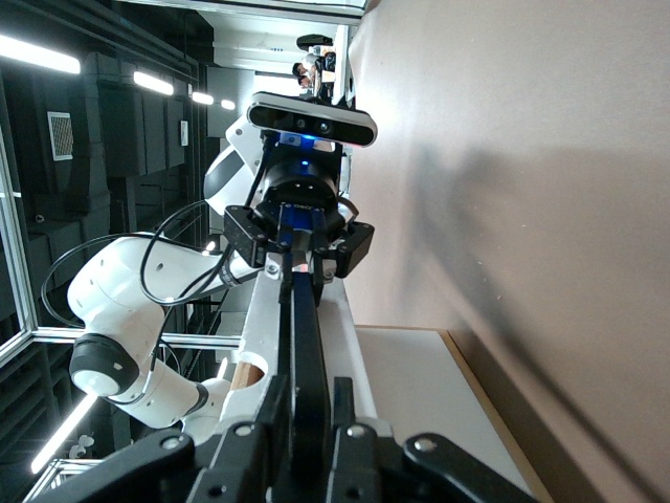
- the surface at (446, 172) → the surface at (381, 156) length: 41 cm
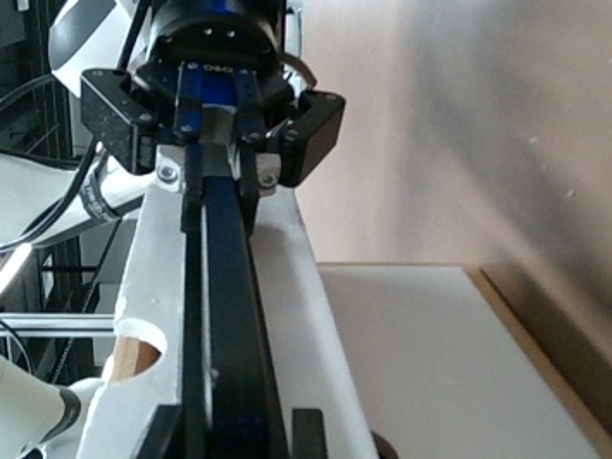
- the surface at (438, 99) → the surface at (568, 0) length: 19 cm
